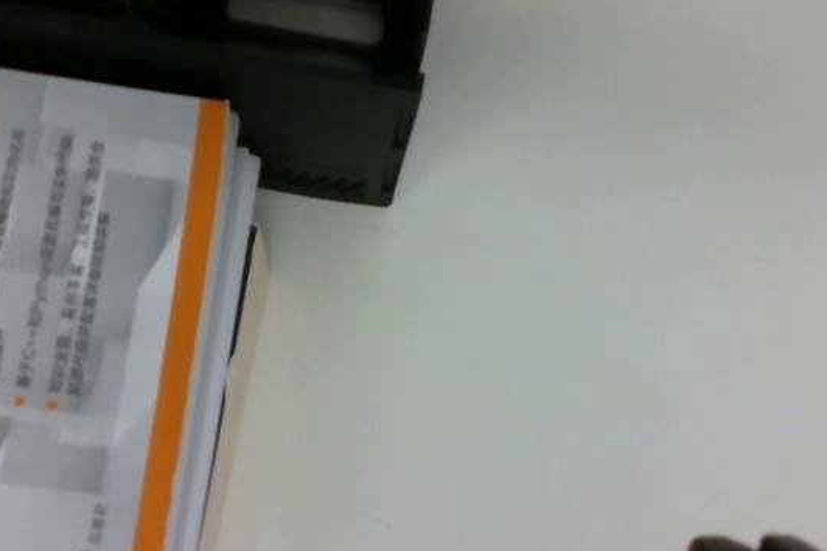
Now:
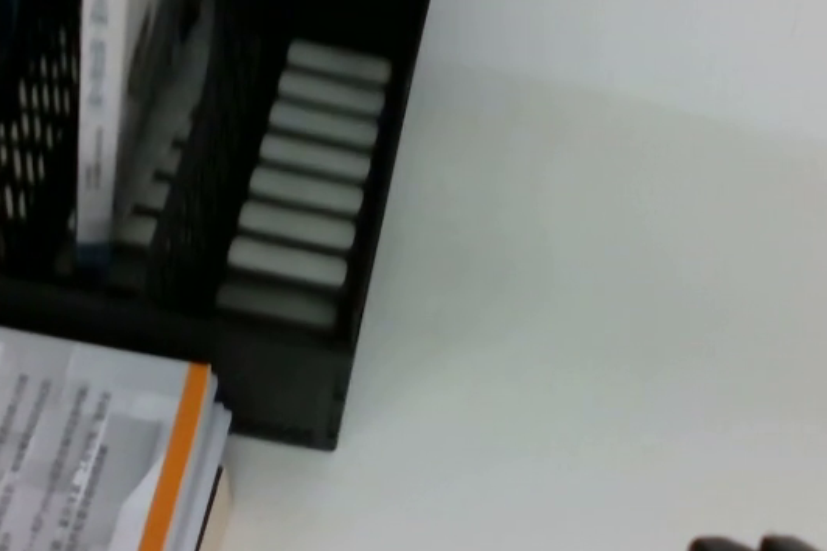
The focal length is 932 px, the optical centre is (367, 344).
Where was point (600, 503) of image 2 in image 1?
[710, 243]
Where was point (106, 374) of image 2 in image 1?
[94, 118]
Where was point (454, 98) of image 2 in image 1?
out of view
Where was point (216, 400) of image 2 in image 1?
[239, 146]
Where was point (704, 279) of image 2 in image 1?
out of view
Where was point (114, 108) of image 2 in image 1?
out of view
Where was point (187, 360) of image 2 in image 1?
[196, 96]
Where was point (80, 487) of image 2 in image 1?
[82, 268]
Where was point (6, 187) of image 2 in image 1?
out of view
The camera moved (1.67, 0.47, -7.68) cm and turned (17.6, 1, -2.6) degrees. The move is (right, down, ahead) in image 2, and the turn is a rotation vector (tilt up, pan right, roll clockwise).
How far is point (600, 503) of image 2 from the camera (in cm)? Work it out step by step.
Same point in image 1: (710, 243)
Lens distortion: small
Without the rotation = (710, 243) rotated by (-17.6, -1, 2.6) degrees = (695, 548)
Disparity in x = 695 − 600 = 95 px
Pixels from centre = 695 − 367 = 328 px
Depth = (focal length × move right − pixels from centre × move ahead) ÷ disparity = (932 × 1.67 − 328 × (-7.68)) ÷ 95 = (1556.44 − (-2519.04)) ÷ 95 = 4075.48 ÷ 95 = 42.9 cm
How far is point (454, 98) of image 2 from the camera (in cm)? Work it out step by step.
Same point in image 1: out of view, so can't triangulate
Depth by eye ≈ 55.0 cm
